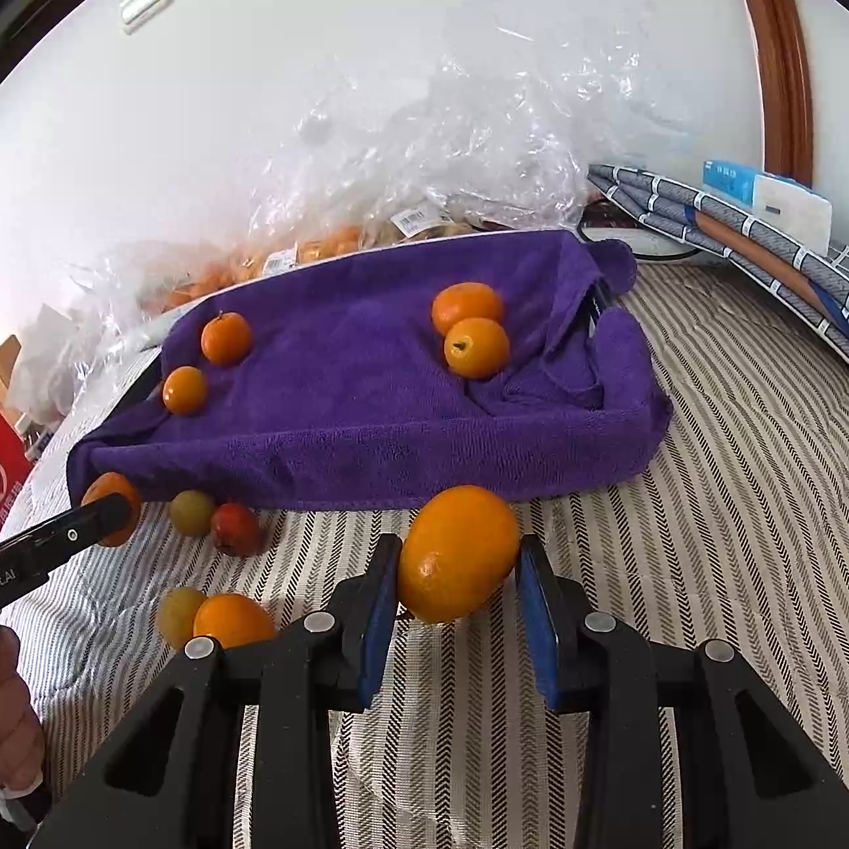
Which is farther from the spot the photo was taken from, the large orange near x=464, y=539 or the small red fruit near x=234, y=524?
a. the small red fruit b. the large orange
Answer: a.
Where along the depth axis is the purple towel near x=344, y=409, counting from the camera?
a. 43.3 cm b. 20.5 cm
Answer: b.
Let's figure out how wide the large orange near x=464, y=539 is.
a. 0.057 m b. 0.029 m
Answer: b.
